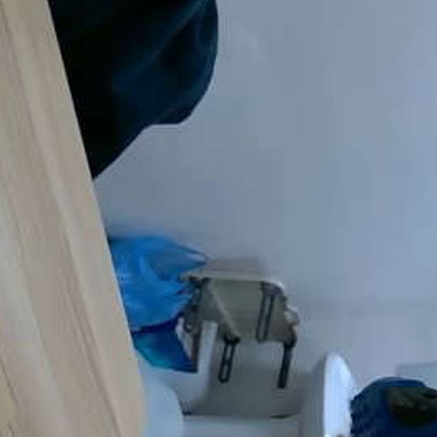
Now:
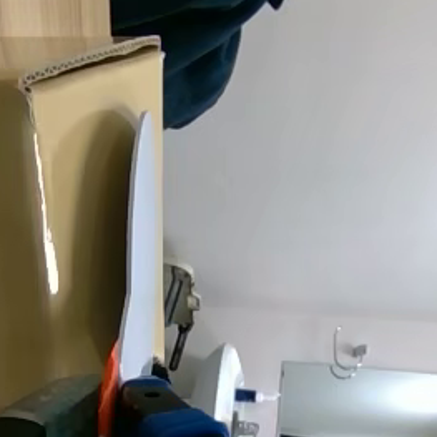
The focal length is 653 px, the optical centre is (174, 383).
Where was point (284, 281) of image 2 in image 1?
[384, 282]
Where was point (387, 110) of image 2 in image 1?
out of view
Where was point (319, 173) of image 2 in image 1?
[392, 161]
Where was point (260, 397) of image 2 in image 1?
hidden
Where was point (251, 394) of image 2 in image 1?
hidden
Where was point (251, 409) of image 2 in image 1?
hidden
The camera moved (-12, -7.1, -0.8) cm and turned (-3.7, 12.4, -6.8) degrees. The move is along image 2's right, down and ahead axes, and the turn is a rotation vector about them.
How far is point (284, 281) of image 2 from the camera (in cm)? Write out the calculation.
In image 1: (384, 282)
Lens distortion: small
Without the rotation = (384, 282) rotated by (3.7, -12.4, 6.8) degrees = (250, 261)
Disparity in x = 250 - 284 = -34 px
Pixels from centre = 250 - 174 = 76 px
Depth = (focal length * move right - pixels from centre * move ahead) / disparity = (653 * (-12) - 76 * (-0.8)) / (-34) = (-7836 - (-60.8)) / (-34) = -7775.2 / (-34) = 228.7 cm
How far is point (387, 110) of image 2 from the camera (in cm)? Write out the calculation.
In image 1: out of view, so can't triangulate
Depth ~ 142.2 cm
